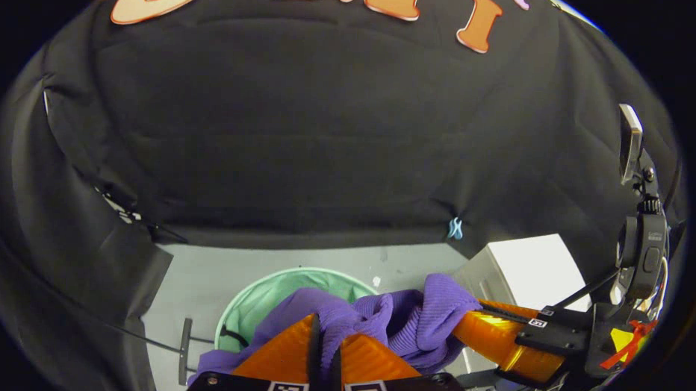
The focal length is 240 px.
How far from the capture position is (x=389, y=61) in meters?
0.510

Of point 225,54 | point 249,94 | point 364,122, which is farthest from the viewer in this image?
point 364,122

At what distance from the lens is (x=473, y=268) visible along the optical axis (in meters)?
0.538

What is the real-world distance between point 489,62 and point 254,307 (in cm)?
94.7

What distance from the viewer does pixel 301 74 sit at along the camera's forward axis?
48.5cm

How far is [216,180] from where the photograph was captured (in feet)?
2.038

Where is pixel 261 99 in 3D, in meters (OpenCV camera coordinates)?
(-0.197, -0.263, 0.498)

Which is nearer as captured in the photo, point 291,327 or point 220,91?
point 291,327

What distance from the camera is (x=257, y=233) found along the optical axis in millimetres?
810

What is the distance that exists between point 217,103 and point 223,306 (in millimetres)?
735

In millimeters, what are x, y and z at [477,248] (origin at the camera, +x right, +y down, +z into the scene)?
(736, 320, 1173)

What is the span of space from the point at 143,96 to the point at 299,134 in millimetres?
437

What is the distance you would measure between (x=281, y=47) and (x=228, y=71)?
13.3 centimetres

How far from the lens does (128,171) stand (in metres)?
0.496

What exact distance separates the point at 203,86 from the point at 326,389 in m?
0.612

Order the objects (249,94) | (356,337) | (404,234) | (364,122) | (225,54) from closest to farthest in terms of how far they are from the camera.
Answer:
(356,337) < (225,54) < (249,94) < (364,122) < (404,234)

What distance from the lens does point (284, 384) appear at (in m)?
0.061

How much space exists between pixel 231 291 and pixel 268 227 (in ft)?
0.994

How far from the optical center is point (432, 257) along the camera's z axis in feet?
3.387

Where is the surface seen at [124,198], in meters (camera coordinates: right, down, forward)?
(-0.736, -0.011, 0.533)

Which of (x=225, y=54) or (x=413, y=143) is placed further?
(x=413, y=143)

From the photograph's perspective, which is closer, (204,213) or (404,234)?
(204,213)

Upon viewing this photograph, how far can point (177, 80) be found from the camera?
1.257 feet
